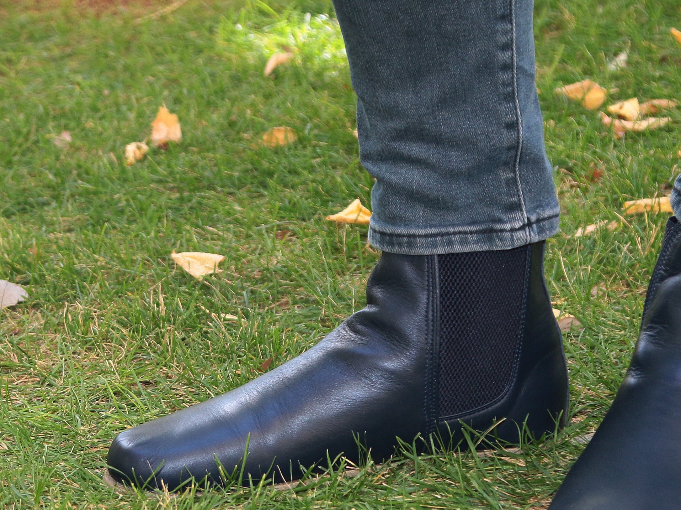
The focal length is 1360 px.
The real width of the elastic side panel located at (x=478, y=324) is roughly 0.046 m.
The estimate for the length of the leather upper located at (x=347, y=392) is 0.268 m.
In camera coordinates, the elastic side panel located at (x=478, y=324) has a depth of 0.790 m.
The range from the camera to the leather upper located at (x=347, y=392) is 0.782 m.
